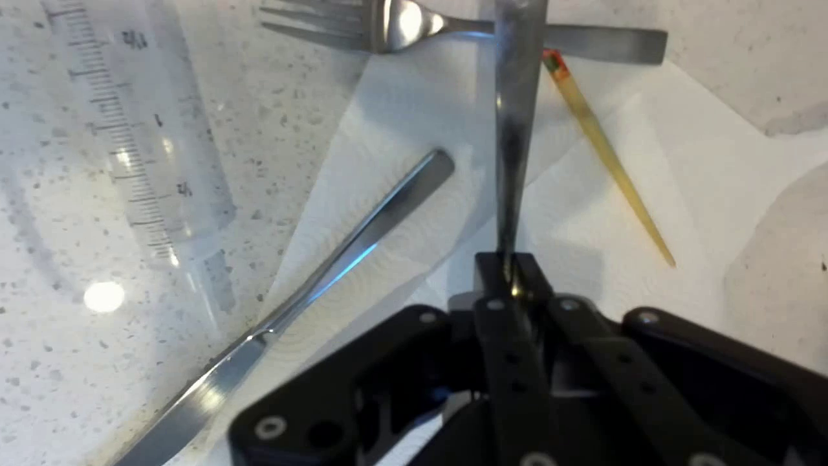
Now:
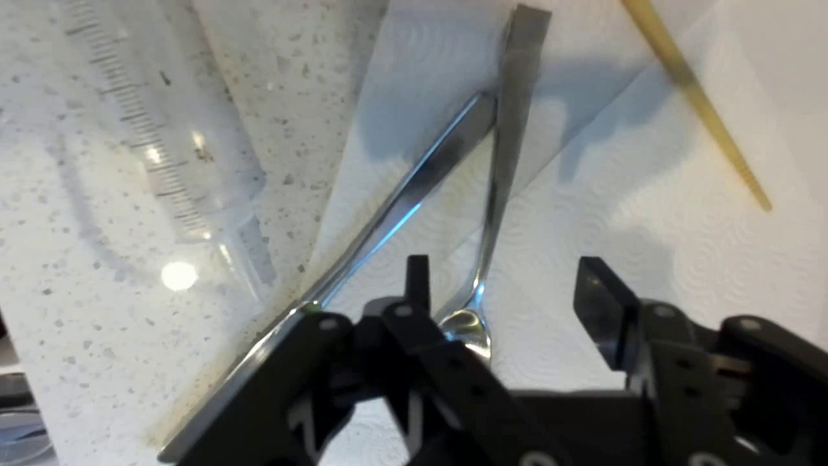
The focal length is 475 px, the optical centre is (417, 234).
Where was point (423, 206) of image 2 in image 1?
[379, 246]
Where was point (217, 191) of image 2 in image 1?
[190, 222]
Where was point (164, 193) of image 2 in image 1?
[141, 222]
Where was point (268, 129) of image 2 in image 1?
[243, 168]
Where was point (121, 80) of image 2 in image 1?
[118, 119]
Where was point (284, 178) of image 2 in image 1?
[253, 213]
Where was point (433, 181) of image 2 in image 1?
[390, 223]
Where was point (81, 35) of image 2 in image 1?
[83, 75]
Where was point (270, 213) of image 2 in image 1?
[235, 244]
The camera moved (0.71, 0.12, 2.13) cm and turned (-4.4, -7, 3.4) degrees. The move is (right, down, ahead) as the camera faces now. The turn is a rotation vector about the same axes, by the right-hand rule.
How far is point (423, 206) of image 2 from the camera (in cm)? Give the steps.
Same point in image 1: (379, 246)
Lens distortion: small
Corrected for the turn = (379, 246) rotated by (4.4, 7, -3.4) degrees = (437, 210)
Disparity in x = 437 - 423 = 14 px
Pixels from centre = 437 - 417 = 20 px
Depth = (focal length * move right - pixels from centre * move ahead) / disparity = (475 * 0.71 - 20 * 2.13) / 14 = (337.25 - 42.6) / 14 = 294.65 / 14 = 21.0 cm
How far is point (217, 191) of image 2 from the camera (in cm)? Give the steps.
Same point in image 1: (190, 222)
Lens distortion: small
Corrected for the turn = (190, 222) rotated by (4.4, 7, -3.4) degrees = (256, 198)
Disparity in x = 256 - 217 = 39 px
Pixels from centre = 256 - 417 = -161 px
Depth = (focal length * move right - pixels from centre * move ahead) / disparity = (475 * 0.71 - (-161) * 2.13) / 39 = (337.25 - (-342.93)) / 39 = 680.18 / 39 = 17.4 cm
